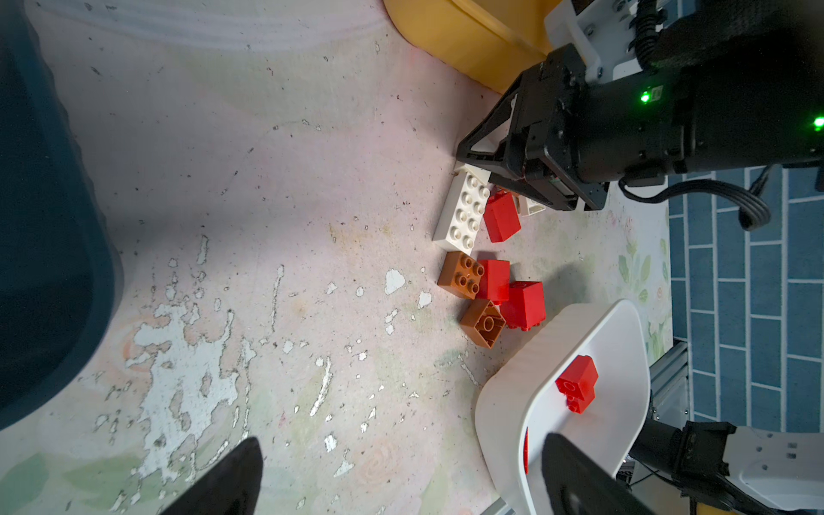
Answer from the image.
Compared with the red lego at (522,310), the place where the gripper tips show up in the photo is lower.
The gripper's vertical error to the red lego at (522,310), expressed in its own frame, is 7 cm down.
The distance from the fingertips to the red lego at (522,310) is 23 cm.
